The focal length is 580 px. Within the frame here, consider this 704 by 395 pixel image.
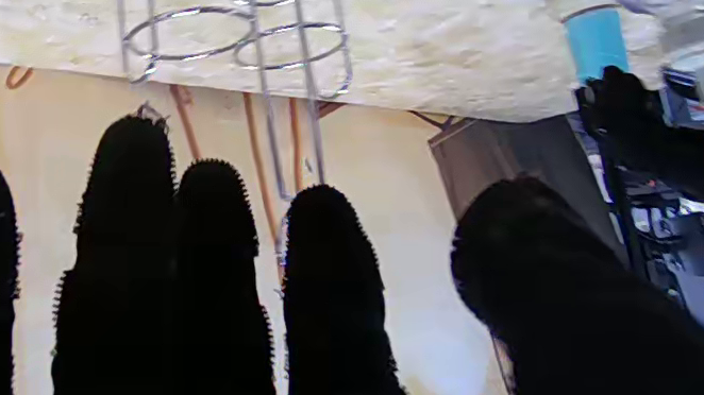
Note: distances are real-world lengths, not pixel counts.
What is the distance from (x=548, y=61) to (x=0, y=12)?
57.3cm

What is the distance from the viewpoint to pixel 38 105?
0.428m

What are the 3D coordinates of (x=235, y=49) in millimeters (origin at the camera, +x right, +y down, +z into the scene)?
(-99, -126, 480)

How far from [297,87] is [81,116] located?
24.1 cm

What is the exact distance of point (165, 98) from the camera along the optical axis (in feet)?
1.758

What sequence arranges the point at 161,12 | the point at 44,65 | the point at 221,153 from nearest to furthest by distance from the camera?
the point at 161,12, the point at 44,65, the point at 221,153

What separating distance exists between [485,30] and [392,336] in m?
0.345

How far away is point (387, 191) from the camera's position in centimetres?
74.5

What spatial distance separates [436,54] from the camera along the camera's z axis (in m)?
0.603

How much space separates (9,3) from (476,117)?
761 mm

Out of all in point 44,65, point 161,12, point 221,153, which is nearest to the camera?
point 161,12

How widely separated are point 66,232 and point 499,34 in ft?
1.407

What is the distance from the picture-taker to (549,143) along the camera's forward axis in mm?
1133

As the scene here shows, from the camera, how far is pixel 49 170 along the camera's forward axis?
1.375 ft

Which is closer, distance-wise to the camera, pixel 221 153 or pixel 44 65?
pixel 44 65

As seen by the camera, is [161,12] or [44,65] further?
[44,65]

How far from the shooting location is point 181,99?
0.550 meters

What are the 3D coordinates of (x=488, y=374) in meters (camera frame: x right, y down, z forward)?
(0.166, 0.223, 0.788)

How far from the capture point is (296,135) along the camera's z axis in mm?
664

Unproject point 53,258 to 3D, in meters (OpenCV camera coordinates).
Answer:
(-0.220, 0.046, 0.400)

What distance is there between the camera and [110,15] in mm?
371

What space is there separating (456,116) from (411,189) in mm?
210
